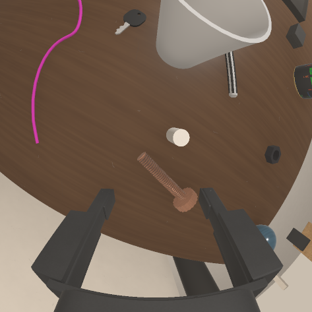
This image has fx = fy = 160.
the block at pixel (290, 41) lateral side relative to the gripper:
right
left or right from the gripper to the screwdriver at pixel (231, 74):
right
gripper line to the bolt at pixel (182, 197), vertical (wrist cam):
down: 0.6 cm
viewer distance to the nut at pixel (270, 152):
18.8 cm
